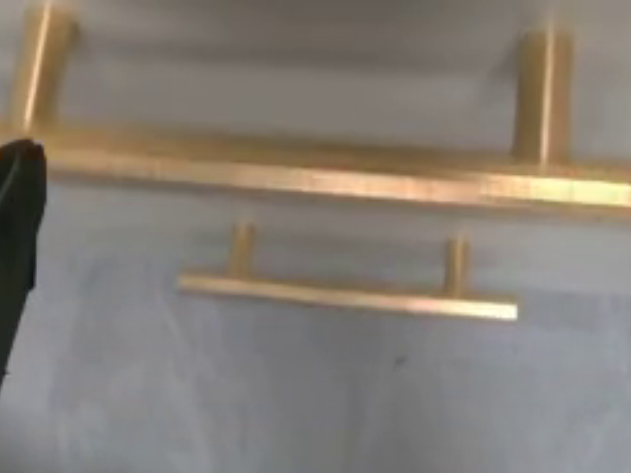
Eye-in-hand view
The nearer to the camera, of the surface at 616,91 and the surface at 164,412, is the surface at 616,91.
From where the picture was taken, the surface at 130,319 is about 587 mm away.
From the viewpoint of this photo, the surface at 246,63 is 198 mm away.
The depth of the surface at 213,84 is 213 mm.
The estimated depth of the surface at 358,96 from the camera is 210 mm.
Going straight from the surface at 303,109 to the surface at 213,84 covers 25 mm.
The surface at 358,96 and the surface at 164,412 are 415 mm apart.
From the lens, the surface at 303,109 is about 222 mm away.
